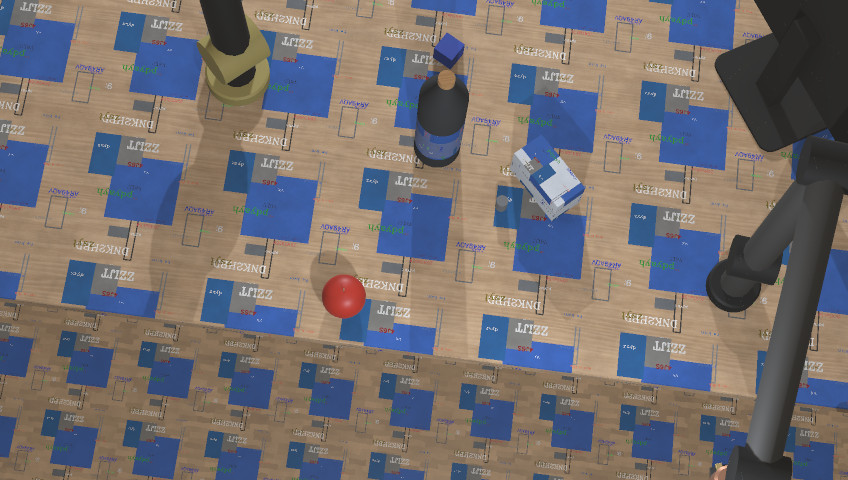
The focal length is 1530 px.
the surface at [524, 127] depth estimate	2.93 meters
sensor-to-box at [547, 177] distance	2.81 meters
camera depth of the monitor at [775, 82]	2.88 meters
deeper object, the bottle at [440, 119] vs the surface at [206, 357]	the surface at [206, 357]
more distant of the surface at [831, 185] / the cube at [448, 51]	the cube at [448, 51]
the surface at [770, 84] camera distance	2.91 meters
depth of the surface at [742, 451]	2.24 meters
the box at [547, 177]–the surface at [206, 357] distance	1.14 meters
